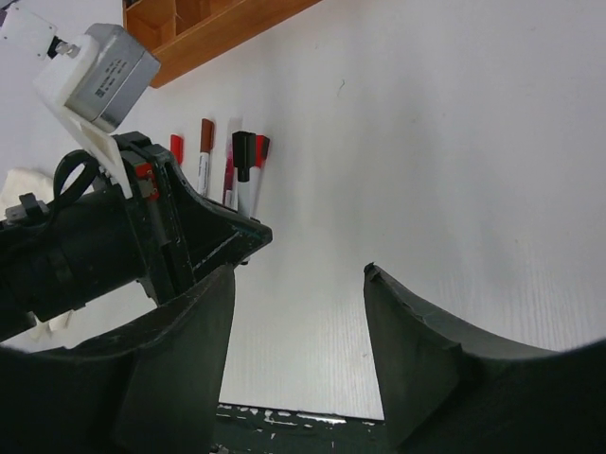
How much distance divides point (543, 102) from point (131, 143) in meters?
0.295

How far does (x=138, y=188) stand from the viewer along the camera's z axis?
17.9 centimetres

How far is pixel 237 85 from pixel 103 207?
0.280 meters

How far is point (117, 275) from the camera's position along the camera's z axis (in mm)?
197

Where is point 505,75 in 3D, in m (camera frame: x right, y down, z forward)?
(0.163, -0.124, 0.295)

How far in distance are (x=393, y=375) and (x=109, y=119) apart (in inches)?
6.07

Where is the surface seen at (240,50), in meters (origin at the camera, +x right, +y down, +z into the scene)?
(-0.073, -0.208, 0.429)

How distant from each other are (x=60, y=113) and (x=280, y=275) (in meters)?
0.250

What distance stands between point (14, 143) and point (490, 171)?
2.465ft

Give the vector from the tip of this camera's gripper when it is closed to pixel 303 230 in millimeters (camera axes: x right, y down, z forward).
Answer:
(2, -15, 213)

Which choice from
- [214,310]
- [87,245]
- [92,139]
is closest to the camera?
[214,310]

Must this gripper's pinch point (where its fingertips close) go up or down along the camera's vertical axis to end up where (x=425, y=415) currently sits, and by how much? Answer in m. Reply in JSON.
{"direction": "down", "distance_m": 0.022}

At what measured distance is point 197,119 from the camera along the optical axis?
447 millimetres

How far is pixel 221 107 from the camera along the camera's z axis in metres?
0.432

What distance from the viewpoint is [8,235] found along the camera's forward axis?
0.536 ft

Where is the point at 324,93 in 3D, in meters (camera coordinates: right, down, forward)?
(0.022, -0.136, 0.370)

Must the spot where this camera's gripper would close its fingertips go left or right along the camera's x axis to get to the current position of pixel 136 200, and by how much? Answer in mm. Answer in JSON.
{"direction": "left", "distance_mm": 81}

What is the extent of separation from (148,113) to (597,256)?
1.657ft

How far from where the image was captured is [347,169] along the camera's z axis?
34.9 cm

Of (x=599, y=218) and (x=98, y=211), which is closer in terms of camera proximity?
(x=98, y=211)

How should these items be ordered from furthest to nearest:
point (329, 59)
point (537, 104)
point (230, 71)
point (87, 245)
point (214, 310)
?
point (230, 71), point (329, 59), point (537, 104), point (87, 245), point (214, 310)

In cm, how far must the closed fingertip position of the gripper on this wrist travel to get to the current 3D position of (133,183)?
9.5

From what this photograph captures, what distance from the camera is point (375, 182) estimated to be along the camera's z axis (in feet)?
1.098

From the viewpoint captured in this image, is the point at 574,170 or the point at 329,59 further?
the point at 329,59

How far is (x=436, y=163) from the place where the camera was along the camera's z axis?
0.312 m

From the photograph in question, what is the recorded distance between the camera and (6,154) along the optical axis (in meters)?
0.652

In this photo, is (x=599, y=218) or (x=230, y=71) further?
(x=230, y=71)
